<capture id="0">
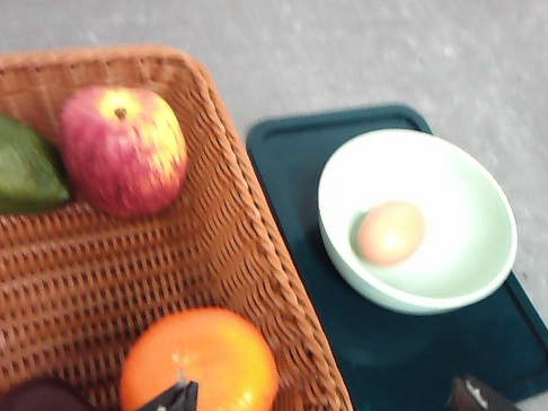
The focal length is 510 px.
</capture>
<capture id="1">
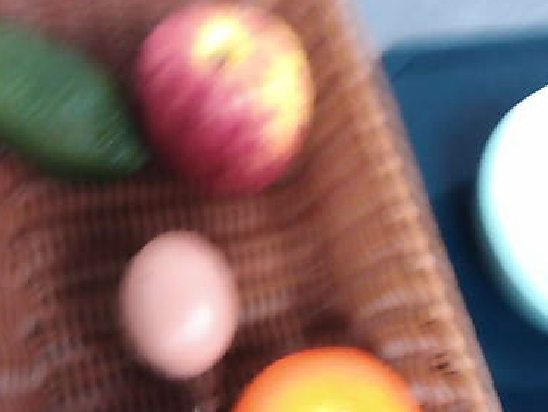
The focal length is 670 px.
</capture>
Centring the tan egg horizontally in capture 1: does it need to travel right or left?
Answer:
right
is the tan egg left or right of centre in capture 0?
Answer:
right
